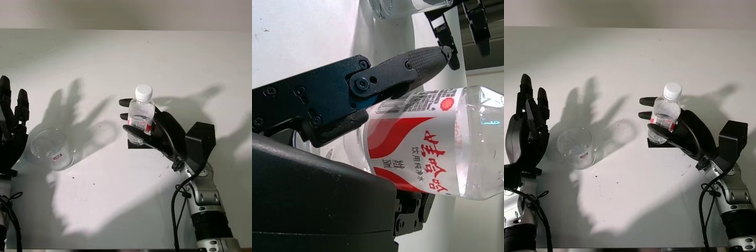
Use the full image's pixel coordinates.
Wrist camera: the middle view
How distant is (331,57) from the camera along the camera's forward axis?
0.654 feet

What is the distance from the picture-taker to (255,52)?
0.136 meters

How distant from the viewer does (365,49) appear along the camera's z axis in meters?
0.252

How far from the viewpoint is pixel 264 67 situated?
141 millimetres

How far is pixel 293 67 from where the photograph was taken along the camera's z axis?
162 millimetres

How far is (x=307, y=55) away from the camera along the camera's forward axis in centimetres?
17.4

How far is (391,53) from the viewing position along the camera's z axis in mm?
313
